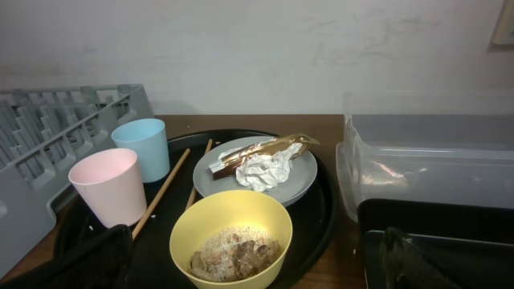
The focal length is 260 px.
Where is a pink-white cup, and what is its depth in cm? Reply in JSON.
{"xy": [113, 207], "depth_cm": 31.0}
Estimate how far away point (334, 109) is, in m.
0.611
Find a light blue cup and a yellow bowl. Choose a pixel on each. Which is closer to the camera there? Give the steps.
Light blue cup: at (154, 160), depth: about 40.0 cm
Yellow bowl: at (233, 208), depth: about 30.7 cm
Compare the depths: 30.7 < 40.0
Closer to the camera: yellow bowl
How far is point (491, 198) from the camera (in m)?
0.271
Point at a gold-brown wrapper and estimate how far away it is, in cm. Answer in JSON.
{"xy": [223, 168], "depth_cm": 39.5}
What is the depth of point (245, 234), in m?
0.299
